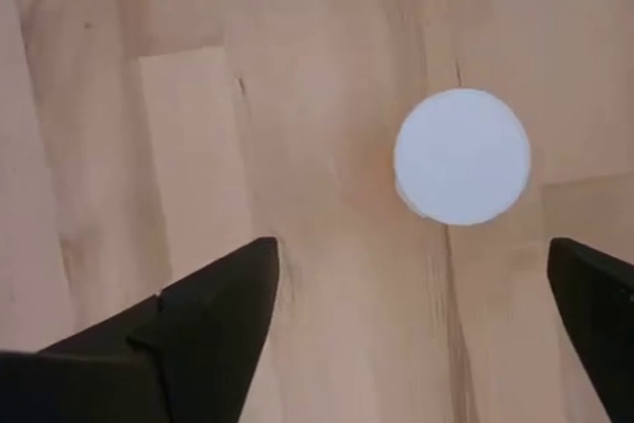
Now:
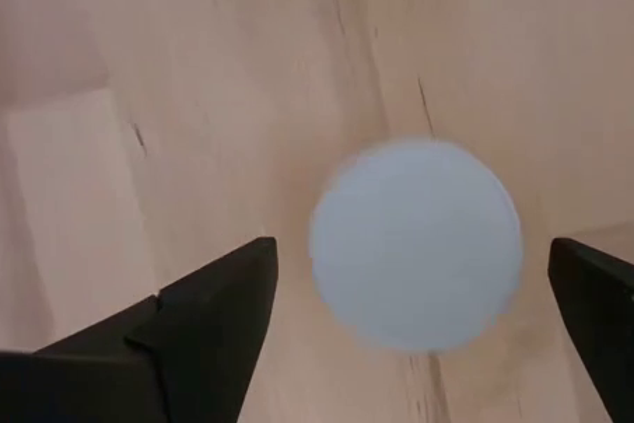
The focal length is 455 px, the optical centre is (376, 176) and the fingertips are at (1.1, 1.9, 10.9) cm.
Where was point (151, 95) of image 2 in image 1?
[255, 56]
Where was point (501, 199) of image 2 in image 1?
[519, 131]
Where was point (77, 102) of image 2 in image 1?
[197, 55]
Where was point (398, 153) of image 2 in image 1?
[449, 99]
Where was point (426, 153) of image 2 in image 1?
[469, 99]
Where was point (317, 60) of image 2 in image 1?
[380, 38]
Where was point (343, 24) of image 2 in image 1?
[402, 11]
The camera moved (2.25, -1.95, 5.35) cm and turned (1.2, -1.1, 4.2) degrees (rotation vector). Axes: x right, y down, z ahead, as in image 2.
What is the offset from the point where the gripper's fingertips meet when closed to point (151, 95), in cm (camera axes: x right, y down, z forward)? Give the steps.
Match in image 1: (255, 56)
Lens distortion: small
Without the rotation = (255, 56) rotated by (-1.2, 1.1, -4.2) degrees = (257, 75)
Parallax in x = 257 - 151 = 106 px
Pixels from centre = 257 - 376 = -119 px
Depth = (focal length * move right - pixels from centre * move ahead) / parallax = (455 * 2.25 - (-119) * 5.35) / 106 = (1023.75 - (-636.65)) / 106 = 1660.4 / 106 = 15.7 cm
Right of the camera = (x - centre x) * depth / focal length = (151 - 376) * 15.7 / 455 = -7.8 cm
Down from the camera = (y - centre y) * depth / focal length = (95 - 176) * 15.7 / 455 = -2.8 cm
Offset = (right, down, depth) - fingertips = (-7.8, -2.8, 15.7) - (1.1, 1.9, 10.9) = (-8.9, -4.7, 4.8) cm
Between the fingers? no
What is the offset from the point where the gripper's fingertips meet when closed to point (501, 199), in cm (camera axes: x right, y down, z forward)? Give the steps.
Match in image 1: (519, 131)
Lens distortion: small
Without the rotation = (519, 131) rotated by (-1.2, 1.1, -4.2) degrees = (525, 130)
Parallax in y = 130 - 199 = -69 px
Pixels from centre = 130 - 176 = -46 px
Depth = (focal length * move down - pixels from centre * move ahead) / parallax = (455 * (-1.95) - (-46) * 5.35) / (-69) = (-887.25 - (-246.1)) / (-69) = -641.15 / (-69) = 9.3 cm
Right of the camera = (x - centre x) * depth / focal length = (501 - 376) * 9.3 / 455 = 2.6 cm
Down from the camera = (y - centre y) * depth / focal length = (199 - 176) * 9.3 / 455 = 0.5 cm
Offset = (right, down, depth) - fingertips = (2.6, 0.5, 9.3) - (1.1, 1.9, 10.9) = (1.5, -1.4, -1.6) cm
Between the fingers? no
